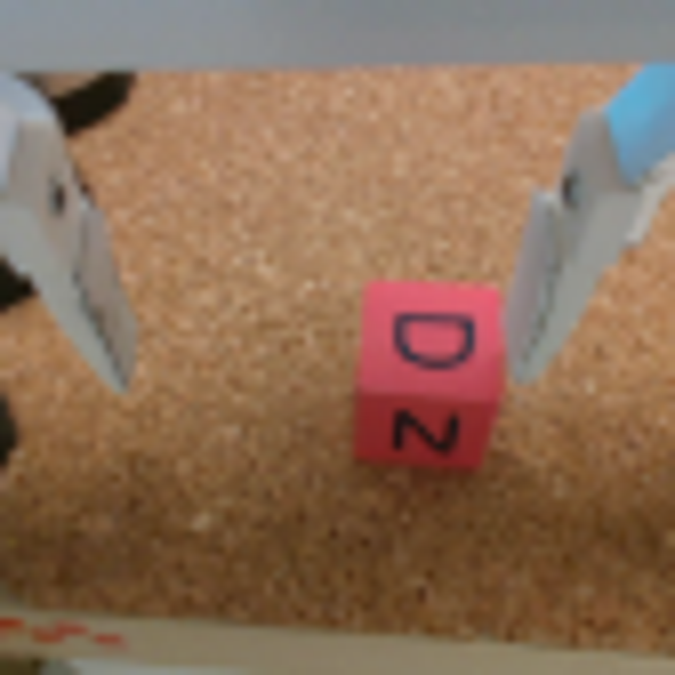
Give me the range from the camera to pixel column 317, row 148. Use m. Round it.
Roughly 0.29 m
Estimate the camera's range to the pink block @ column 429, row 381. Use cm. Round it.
Roughly 20 cm
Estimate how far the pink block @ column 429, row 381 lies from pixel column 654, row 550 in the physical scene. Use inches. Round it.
Roughly 3 in
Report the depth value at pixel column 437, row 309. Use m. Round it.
Roughly 0.21 m
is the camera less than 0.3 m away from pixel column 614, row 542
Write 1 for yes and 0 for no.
1
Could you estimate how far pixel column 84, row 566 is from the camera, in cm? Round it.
Roughly 21 cm
